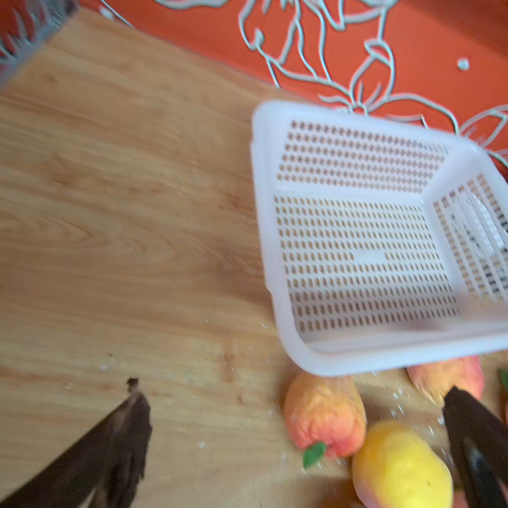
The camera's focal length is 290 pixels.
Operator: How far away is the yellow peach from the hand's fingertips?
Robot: 19.8 centimeters.
